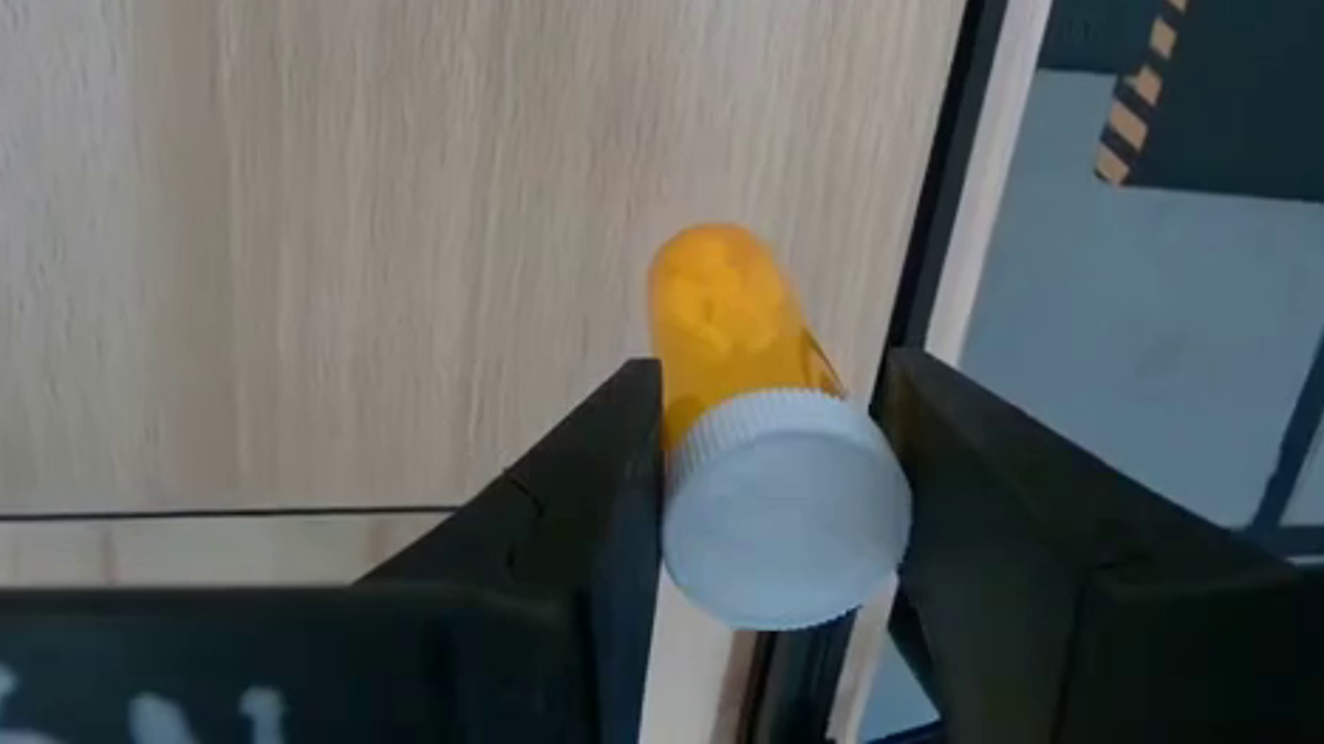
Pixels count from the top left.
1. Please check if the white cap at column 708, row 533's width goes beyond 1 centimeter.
yes
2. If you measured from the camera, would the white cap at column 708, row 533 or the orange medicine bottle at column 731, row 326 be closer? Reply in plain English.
Of the white cap at column 708, row 533 and the orange medicine bottle at column 731, row 326, nearest the camera position is the white cap.
